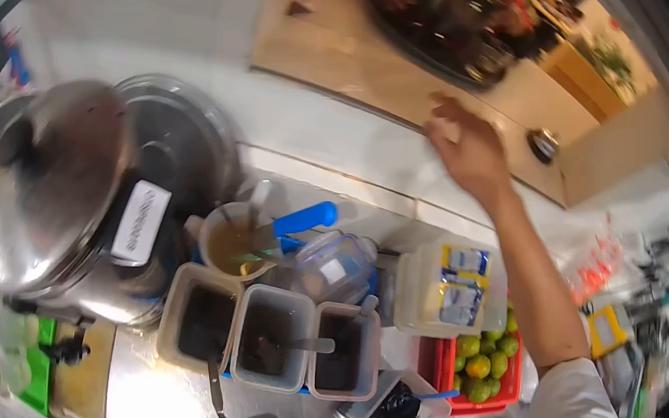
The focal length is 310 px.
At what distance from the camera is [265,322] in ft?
1.708

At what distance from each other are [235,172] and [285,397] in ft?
1.375

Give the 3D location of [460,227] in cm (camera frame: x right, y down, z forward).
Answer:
(25.2, 3.5, 58.6)

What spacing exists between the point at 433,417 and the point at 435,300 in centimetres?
25.4

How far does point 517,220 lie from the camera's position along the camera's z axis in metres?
0.300

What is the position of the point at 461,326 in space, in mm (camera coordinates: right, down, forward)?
(196, 182, 431)

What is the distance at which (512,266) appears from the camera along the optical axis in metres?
0.315

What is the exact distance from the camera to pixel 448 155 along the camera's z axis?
0.334 metres

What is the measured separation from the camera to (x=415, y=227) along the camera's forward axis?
56.2 centimetres

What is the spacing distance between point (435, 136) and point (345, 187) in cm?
20.9

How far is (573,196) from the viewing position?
0.469m

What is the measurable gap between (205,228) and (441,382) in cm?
55.0

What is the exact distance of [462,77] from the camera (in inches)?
20.21

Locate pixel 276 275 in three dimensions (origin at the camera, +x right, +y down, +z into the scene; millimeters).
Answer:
(-111, 123, 575)

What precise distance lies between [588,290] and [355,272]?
0.513 m

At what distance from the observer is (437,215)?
57.2 cm

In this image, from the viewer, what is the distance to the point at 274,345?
1.631 ft
